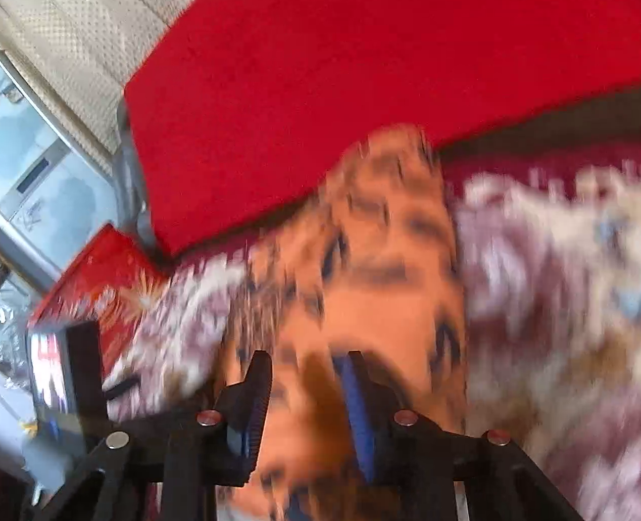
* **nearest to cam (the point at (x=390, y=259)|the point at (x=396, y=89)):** point at (x=390, y=259)
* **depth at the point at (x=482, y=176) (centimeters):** 27
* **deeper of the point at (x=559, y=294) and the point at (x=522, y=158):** point at (x=522, y=158)
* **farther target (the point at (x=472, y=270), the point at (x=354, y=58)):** point at (x=354, y=58)
